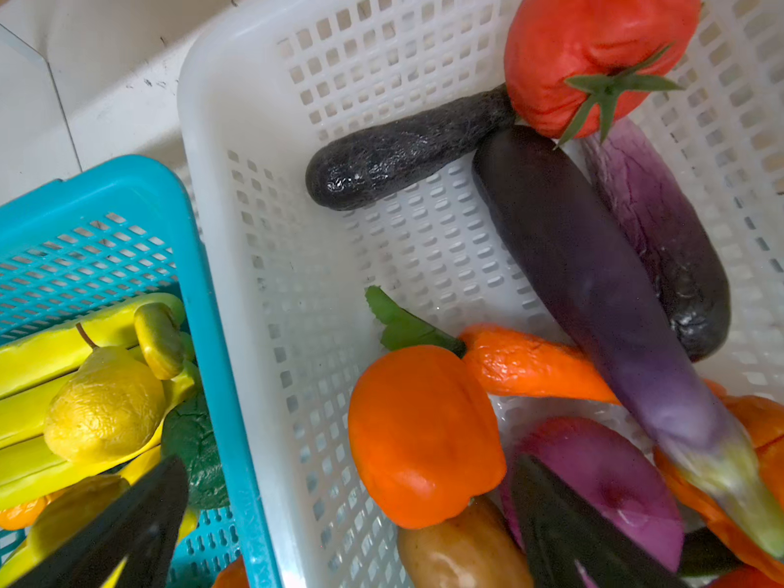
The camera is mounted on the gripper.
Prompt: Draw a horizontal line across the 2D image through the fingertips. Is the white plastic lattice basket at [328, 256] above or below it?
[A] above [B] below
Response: [A] above

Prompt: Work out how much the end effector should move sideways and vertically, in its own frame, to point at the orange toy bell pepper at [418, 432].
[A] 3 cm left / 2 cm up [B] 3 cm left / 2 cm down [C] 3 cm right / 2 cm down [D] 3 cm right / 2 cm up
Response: [C] 3 cm right / 2 cm down

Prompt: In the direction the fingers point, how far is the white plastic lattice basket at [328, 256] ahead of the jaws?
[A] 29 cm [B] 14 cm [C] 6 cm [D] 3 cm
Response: [B] 14 cm

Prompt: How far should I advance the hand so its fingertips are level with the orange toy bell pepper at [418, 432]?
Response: 3 cm.

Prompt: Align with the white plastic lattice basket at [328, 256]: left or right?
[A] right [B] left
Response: [B] left

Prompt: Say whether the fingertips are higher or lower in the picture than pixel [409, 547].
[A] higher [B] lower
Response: [A] higher

